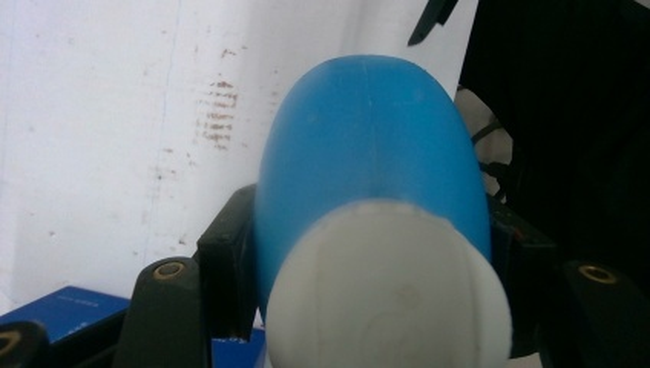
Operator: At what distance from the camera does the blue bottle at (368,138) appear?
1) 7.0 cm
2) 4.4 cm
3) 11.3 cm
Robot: 1
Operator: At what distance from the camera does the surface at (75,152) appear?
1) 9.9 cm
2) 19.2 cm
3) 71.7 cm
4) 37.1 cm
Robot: 4
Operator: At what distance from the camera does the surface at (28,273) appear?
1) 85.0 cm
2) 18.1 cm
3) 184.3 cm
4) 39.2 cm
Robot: 4
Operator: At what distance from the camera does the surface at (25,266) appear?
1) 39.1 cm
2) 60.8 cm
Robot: 1
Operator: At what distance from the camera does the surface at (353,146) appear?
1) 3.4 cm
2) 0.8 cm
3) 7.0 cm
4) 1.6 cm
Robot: 3
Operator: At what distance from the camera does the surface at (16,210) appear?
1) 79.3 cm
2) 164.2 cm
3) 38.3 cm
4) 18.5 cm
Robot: 3
